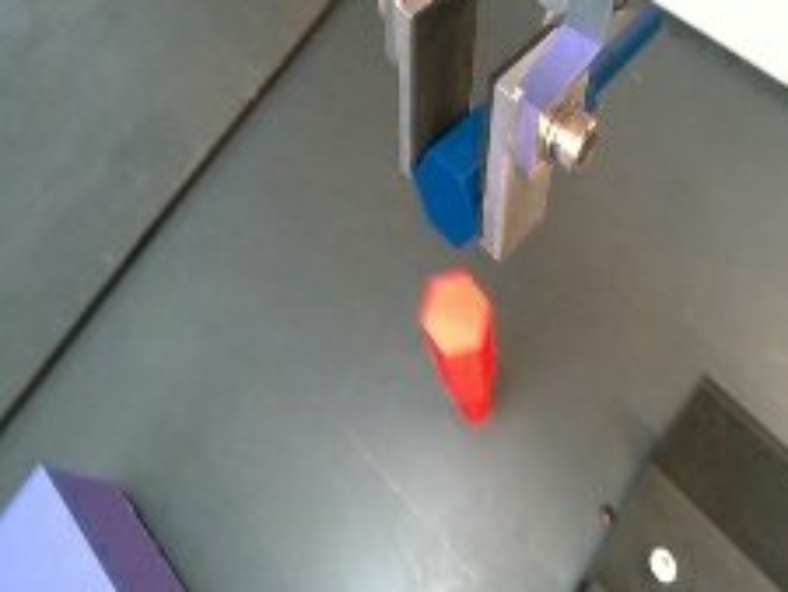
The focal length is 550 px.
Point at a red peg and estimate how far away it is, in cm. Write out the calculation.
Location: (457, 313)
Endpoints: (431, 349), (490, 345)
Apparent size = √((490 - 431)² + (349 - 345)²) = 59 px
Real size ≈ 2.0 cm
Depth = focal length · real size / apparent size = 550 · 2.0 / 59 = 18.6 cm
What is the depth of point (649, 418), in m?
0.261
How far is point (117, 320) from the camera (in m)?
0.315
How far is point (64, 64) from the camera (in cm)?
28.8
